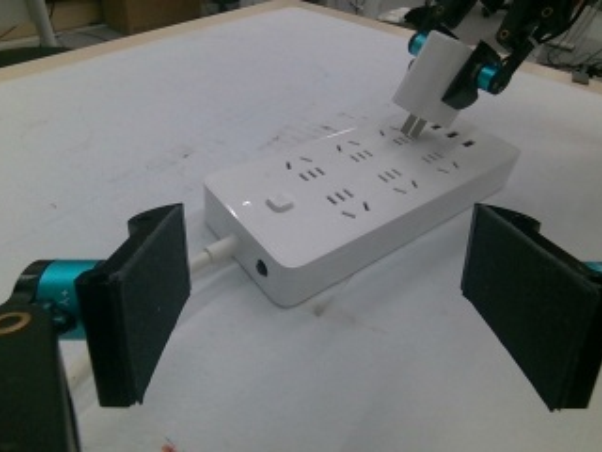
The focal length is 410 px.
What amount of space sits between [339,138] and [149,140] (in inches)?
5.78

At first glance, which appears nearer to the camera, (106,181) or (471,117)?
(106,181)

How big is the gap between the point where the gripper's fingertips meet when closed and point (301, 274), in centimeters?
8.3

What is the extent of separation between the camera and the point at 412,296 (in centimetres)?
22.1

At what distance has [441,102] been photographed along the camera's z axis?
0.864 feet

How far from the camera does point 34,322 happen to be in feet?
0.207

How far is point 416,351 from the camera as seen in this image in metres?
0.196

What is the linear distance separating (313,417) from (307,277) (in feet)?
0.204

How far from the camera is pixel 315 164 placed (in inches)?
10.01

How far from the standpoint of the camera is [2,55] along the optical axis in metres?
0.964

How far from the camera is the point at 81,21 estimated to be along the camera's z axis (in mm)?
2432

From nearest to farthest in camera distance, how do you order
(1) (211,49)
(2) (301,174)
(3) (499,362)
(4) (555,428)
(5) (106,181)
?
(4) (555,428)
(3) (499,362)
(2) (301,174)
(5) (106,181)
(1) (211,49)

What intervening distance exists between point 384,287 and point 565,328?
151 mm

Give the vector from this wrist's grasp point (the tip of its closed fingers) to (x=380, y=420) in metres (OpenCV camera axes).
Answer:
(0.026, 0.073, 0.055)

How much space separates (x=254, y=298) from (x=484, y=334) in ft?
0.386

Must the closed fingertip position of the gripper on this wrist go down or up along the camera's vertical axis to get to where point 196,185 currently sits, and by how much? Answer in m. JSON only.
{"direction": "up", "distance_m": 0.035}

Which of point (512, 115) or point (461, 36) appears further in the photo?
point (512, 115)

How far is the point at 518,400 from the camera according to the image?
18.3 cm

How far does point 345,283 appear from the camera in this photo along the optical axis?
0.224m

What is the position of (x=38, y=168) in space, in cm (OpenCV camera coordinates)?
(-17.9, -3.9, 27.2)

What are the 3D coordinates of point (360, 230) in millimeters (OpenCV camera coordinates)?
(31, 2, 213)

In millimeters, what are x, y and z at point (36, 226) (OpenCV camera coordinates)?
(-153, 1, 230)

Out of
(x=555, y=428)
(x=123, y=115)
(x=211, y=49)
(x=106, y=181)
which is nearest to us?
(x=555, y=428)

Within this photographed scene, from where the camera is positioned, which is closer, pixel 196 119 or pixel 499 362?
pixel 499 362

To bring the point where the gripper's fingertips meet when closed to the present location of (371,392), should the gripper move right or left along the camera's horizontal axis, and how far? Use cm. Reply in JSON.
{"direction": "right", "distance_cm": 2.4}

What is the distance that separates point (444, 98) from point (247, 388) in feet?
0.681

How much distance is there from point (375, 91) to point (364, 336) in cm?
30.2
